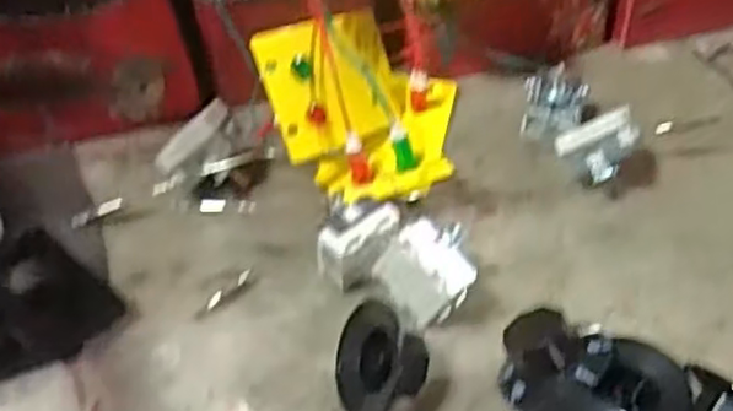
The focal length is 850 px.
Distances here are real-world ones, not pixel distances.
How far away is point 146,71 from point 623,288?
0.878 ft

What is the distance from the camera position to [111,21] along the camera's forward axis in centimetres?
43.4

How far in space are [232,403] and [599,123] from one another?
0.220 m

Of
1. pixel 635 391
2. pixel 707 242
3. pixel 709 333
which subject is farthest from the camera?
pixel 707 242

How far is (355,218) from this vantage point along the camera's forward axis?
38.5cm

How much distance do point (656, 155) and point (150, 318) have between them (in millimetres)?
274

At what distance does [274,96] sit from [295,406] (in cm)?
14.4

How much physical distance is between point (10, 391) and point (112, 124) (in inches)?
6.85

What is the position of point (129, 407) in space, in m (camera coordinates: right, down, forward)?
(-0.097, 0.084, 0.353)

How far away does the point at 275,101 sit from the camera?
0.402m

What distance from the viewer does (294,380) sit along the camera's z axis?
14.09 inches

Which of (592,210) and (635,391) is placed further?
(592,210)

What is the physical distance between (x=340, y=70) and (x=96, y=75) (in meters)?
0.125

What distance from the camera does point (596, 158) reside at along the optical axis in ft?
1.364

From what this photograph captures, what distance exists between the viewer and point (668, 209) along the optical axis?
42.6 cm

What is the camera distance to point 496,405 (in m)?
0.345

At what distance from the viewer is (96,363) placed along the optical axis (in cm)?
37.0

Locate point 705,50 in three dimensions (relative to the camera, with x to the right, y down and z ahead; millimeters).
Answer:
(211, -96, 523)

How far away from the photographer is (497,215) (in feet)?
1.390

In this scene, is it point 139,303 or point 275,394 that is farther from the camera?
point 139,303

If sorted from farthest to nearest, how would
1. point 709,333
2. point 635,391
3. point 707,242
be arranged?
point 707,242
point 709,333
point 635,391

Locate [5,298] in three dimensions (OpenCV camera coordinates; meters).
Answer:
(-0.160, 0.042, 0.389)
